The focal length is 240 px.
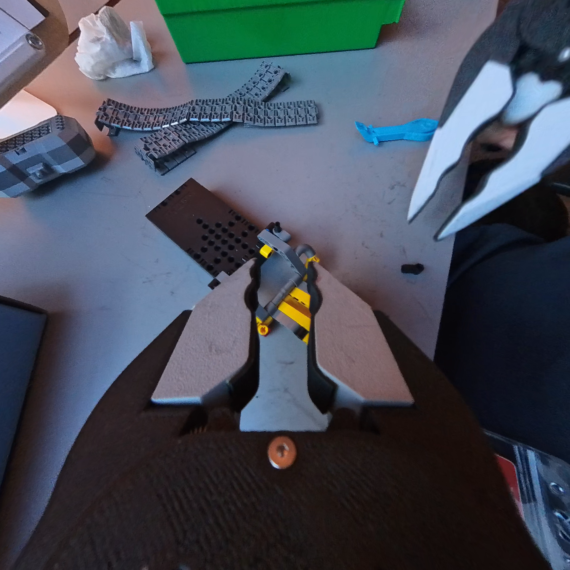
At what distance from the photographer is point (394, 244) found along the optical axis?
0.727ft

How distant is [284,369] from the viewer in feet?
0.62

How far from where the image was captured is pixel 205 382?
67 mm

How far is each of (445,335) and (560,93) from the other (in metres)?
0.18

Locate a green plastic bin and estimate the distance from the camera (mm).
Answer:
[277, 28], 299 mm

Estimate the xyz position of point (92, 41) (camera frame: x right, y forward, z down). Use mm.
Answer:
(-243, 301, -307)

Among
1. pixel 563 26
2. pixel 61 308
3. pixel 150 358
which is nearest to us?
pixel 150 358

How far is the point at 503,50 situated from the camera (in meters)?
0.15

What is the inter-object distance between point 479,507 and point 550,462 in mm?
167

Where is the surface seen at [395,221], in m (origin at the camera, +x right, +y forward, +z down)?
(0.107, 0.230, -0.062)

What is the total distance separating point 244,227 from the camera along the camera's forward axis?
20.6 cm

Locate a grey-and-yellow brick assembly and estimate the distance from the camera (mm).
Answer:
(285, 293), 191 mm

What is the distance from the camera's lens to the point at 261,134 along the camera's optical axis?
279 millimetres

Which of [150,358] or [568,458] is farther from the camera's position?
[568,458]

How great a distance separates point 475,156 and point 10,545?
518 mm

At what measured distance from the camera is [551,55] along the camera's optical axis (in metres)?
0.14

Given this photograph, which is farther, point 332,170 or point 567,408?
point 332,170

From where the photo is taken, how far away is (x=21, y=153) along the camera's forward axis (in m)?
0.23

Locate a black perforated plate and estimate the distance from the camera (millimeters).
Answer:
[209,234], 205 millimeters

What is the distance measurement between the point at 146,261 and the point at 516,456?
12.59 inches
